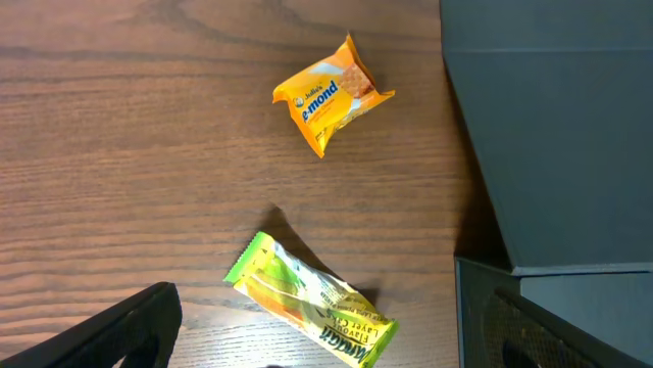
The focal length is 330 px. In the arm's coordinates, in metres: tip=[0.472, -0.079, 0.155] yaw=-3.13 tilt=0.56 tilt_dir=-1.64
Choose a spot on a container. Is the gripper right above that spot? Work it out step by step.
Container: pixel (552, 133)
Spot straight below the gripper: (317, 248)
Gap right in the picture ≈ 0.160 m
Gap up in the picture ≈ 0.082 m
Picture right, in the arm's axes = (cos(yaw), sin(yaw)) = (cos(-3.13), sin(-3.13)) = (-1.000, -0.012)
Picture up, in the arm's axes = (-sin(yaw), cos(yaw)) = (0.012, -1.000)
Move = gap right × picture right + gap up × picture up = 0.160 × (-1.000, -0.012) + 0.082 × (0.012, -1.000) = (-0.159, -0.084) m
Goal = tip + move = (0.472, -0.079) + (-0.159, -0.084) = (0.313, -0.163) m
Distance to move = √((-0.159)² + (-0.084)²) = 0.180 m
Lined up (within 0.02 m)? 0.180 ≥ 0.02, so no
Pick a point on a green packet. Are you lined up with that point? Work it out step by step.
Green packet: pixel (310, 306)
Spot straight below the gripper: (317, 248)
Gap right in the picture ≈ -0.004 m
Gap up in the picture ≈ -0.038 m
Picture right, in the arm's axes = (cos(yaw), sin(yaw)) = (cos(-3.13), sin(-3.13)) = (-1.000, -0.012)
Picture up, in the arm's axes = (-sin(yaw), cos(yaw)) = (0.012, -1.000)
Move = gap right × picture right + gap up × picture up = -0.004 × (-1.000, -0.012) + (-0.038) × (0.012, -1.000) = (0.004, 0.038) m
Goal = tip + move = (0.472, -0.079) + (0.004, 0.038) = (0.476, -0.041) m
Distance to move = √(0.004² + 0.038²) = 0.038 m
Lined up (within 0.02 m)? 0.038 ≥ 0.02, so no
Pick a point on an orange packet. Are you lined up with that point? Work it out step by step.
Orange packet: pixel (332, 94)
Spot straight below the gripper: (317, 248)
Gap right in the picture ≈ 0.009 m
Gap up in the picture ≈ 0.111 m
Picture right, in the arm's axes = (cos(yaw), sin(yaw)) = (cos(-3.13), sin(-3.13)) = (-1.000, -0.012)
Picture up, in the arm's axes = (-sin(yaw), cos(yaw)) = (0.012, -1.000)
Move = gap right × picture right + gap up × picture up = 0.009 × (-1.000, -0.012) + 0.111 × (0.012, -1.000) = (-0.008, -0.111) m
Goal = tip + move = (0.472, -0.079) + (-0.008, -0.111) = (0.464, -0.190) m
Distance to move = √((-0.008)² + (-0.111)²) = 0.111 m
Lined up (within 0.02 m)? 0.111 ≥ 0.02, so no
